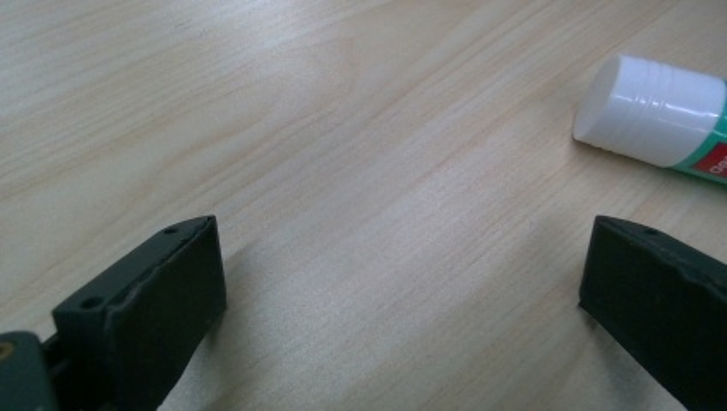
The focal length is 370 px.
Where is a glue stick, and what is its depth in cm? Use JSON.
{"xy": [652, 110], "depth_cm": 9.8}
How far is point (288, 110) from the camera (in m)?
0.127
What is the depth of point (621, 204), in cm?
11.1
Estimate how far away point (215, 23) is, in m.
0.147
